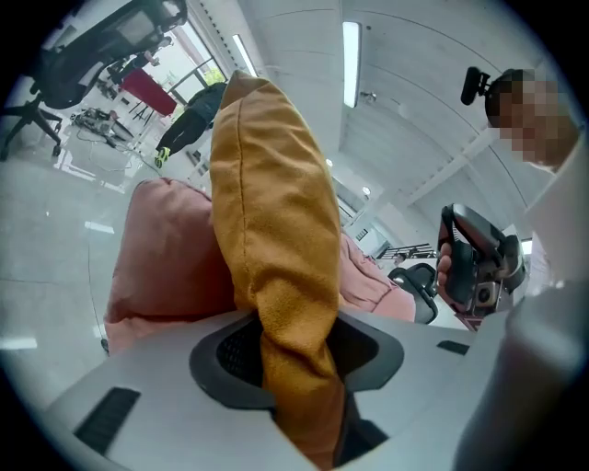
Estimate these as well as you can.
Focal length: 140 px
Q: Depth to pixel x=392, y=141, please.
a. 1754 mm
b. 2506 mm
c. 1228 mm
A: a
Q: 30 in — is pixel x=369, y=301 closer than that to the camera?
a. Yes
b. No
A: a
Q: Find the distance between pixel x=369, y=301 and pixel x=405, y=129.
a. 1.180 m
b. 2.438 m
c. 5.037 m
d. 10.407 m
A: b
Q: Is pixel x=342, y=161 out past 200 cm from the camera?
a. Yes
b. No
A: a
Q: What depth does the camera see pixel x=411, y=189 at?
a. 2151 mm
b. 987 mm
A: a
